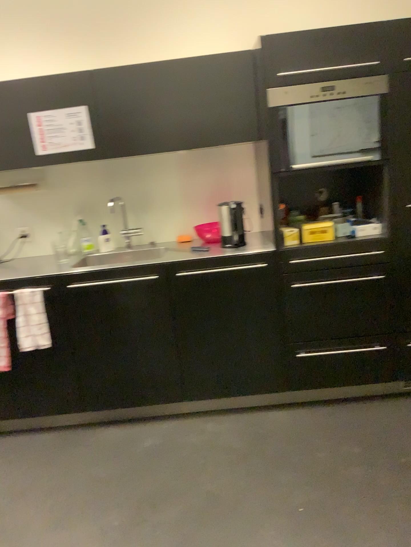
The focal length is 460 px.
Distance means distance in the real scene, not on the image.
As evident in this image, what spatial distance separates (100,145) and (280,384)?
1607 millimetres

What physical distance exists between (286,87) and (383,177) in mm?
641

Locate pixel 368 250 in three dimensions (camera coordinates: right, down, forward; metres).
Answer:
(0.82, -0.09, 2.30)

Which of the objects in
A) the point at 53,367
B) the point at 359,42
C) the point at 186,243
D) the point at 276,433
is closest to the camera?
the point at 359,42

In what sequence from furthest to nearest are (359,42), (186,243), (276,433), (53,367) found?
(186,243) → (53,367) → (276,433) → (359,42)

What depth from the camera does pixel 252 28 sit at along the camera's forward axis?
2.61m

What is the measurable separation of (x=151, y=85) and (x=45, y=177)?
90 centimetres

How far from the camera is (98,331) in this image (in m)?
2.39

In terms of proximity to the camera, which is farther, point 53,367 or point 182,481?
point 53,367

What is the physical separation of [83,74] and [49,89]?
19 cm

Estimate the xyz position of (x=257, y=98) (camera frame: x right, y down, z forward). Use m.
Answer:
(0.24, -0.79, 2.13)

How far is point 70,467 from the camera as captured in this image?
2.19m

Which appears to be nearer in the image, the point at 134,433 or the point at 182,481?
the point at 182,481

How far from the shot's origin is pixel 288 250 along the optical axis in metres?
2.30

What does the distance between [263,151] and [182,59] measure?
24.7 inches

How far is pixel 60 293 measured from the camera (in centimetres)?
233

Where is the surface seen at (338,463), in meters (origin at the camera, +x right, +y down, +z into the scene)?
(0.59, 0.87, 2.01)

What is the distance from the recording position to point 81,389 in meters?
2.46

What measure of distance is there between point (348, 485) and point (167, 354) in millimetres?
1050

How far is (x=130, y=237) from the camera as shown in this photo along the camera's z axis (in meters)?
2.86

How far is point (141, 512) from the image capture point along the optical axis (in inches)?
72.9

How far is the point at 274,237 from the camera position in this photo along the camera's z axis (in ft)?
7.94
